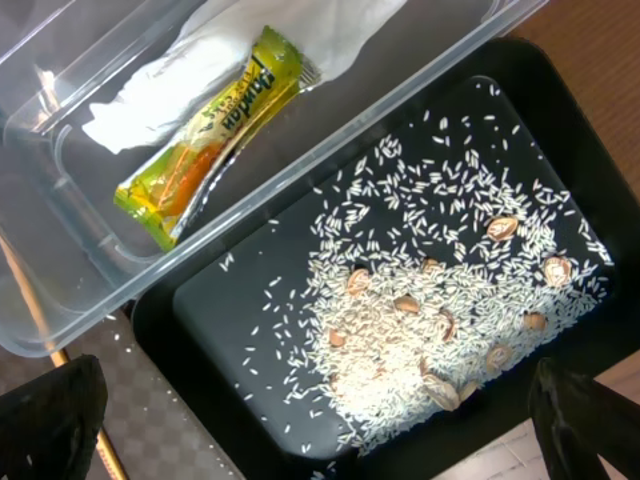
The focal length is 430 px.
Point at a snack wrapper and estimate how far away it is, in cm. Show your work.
Location: (160, 194)
Opposite edges: (140, 222), (298, 52)
Size in the image = √((298 − 140)² + (222 − 52)²) = 232 px
True size ≈ 13.4 cm
Depth = focal length × true size / size in the image = 430 × 13.4 / 232 = 24.8 cm
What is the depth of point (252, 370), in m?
0.287
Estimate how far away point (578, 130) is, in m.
0.231
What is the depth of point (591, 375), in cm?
25.1
